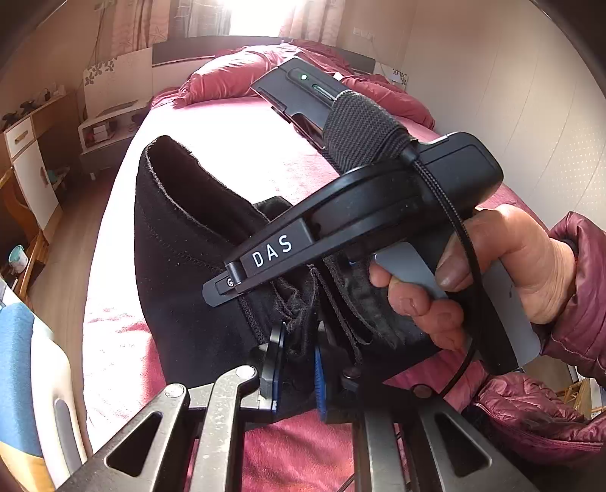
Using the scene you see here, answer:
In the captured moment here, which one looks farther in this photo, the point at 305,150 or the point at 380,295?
the point at 305,150

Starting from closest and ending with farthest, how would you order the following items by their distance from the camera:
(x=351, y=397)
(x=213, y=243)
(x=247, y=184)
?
(x=351, y=397)
(x=213, y=243)
(x=247, y=184)

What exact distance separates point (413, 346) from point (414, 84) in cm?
258.4

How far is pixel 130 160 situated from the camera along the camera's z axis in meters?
0.445

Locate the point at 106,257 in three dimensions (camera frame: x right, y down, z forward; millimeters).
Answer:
(-280, -6, 260)

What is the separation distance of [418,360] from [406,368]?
0.017 m

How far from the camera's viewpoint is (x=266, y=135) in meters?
0.576

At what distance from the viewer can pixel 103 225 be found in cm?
30.0

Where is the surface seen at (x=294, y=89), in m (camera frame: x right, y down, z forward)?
(-0.001, -0.088, 0.096)

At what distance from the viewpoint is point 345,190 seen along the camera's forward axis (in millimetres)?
75

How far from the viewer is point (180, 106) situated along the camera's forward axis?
30.88 inches

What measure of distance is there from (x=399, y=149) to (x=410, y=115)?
1641 mm

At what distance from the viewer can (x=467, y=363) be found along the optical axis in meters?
0.098

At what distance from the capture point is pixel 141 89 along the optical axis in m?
1.025

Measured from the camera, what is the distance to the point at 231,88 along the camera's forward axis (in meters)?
0.824

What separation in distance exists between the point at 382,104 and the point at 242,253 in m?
1.475

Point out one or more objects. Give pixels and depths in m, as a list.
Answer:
- pink bed [235,151]: 0.488 m

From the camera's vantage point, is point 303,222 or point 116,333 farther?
point 116,333
